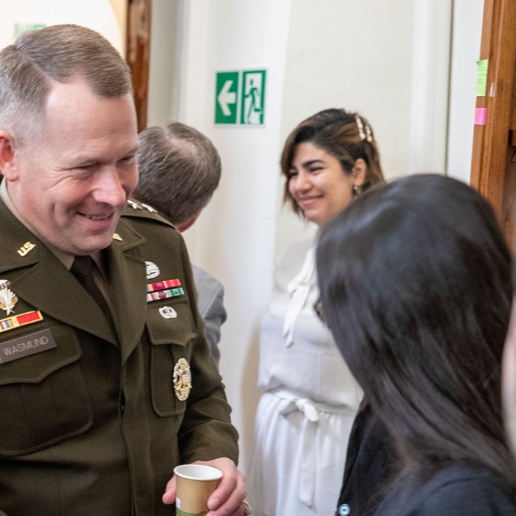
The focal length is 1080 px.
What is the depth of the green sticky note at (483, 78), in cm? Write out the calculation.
Edge pixels: (482, 59), (481, 97)
Actual size ≈ 8.6 cm
Apparent size = √((482 − 481)² + (97 − 59)²) = 38 px
Distance = focal length × actual size / apparent size = 1080 × 8.6 / 38 = 244.4 cm
